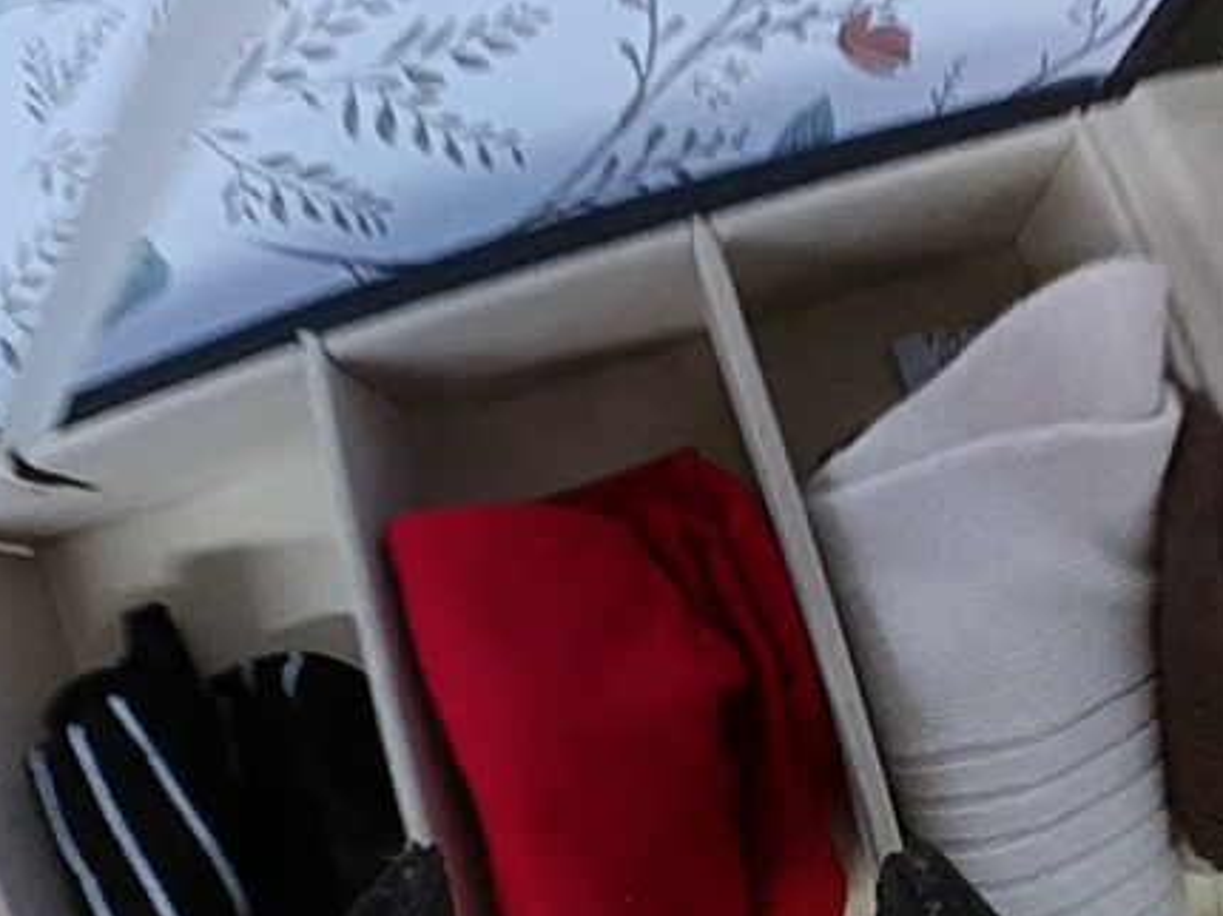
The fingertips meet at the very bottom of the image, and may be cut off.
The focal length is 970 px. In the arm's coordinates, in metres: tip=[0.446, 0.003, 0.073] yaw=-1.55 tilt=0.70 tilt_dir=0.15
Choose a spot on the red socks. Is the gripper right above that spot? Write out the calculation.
Red socks: pixel (624, 775)
Spot straight below the gripper: (680, 857)
Offset right in the picture ≈ -0.006 m
Offset up in the picture ≈ 0.011 m
Picture right, in the arm's axes = (cos(yaw), sin(yaw)) = (cos(-1.55), sin(-1.55)) = (0.021, -1.000)
Picture up, in the arm's axes = (-sin(yaw), cos(yaw)) = (1.000, 0.021)
Move = offset right * picture right + offset up * picture up = -0.006 * (0.021, -1.000) + 0.011 * (1.000, 0.021) = (0.011, 0.006) m
New position = tip + move = (0.446, 0.003) + (0.011, 0.006) = (0.457, 0.009) m
Distance to move = sqrt(0.011^2 + 0.006^2) = 0.013 m
Lined up (within 0.02 m)? 0.013 < 0.02, so yes
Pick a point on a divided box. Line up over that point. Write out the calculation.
Divided box: pixel (510, 302)
Spot straight below the gripper: (680, 857)
Offset right in the picture ≈ -0.022 m
Offset up in the picture ≈ 0.074 m
Picture right, in the arm's axes = (cos(yaw), sin(yaw)) = (cos(-1.55), sin(-1.55)) = (0.021, -1.000)
Picture up, in the arm's axes = (-sin(yaw), cos(yaw)) = (1.000, 0.021)
Move = offset right * picture right + offset up * picture up = -0.022 * (0.021, -1.000) + 0.074 * (1.000, 0.021) = (0.074, 0.024) m
New position = tip + move = (0.446, 0.003) + (0.074, 0.024) = (0.520, 0.027) m
Distance to move = sqrt(0.074^2 + 0.024^2) = 0.078 m
Lined up already (within 0.02 m)? 0.078 >= 0.02, so no
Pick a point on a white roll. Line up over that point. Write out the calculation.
White roll: pixel (1033, 630)
Spot straight below the gripper: (680, 857)
Offset right in the picture ≈ 0.046 m
Offset up in the picture ≈ 0.027 m
Picture right, in the arm's axes = (cos(yaw), sin(yaw)) = (cos(-1.55), sin(-1.55)) = (0.021, -1.000)
Picture up, in the arm's axes = (-sin(yaw), cos(yaw)) = (1.000, 0.021)
Move = offset right * picture right + offset up * picture up = 0.046 * (0.021, -1.000) + 0.027 * (1.000, 0.021) = (0.028, -0.045) m
New position = tip + move = (0.446, 0.003) + (0.028, -0.045) = (0.474, -0.042) m
Distance to move = sqrt(0.028^2 + (-0.045)^2) = 0.053 m
Lined up already (within 0.02 m)? 0.053 >= 0.02, so no
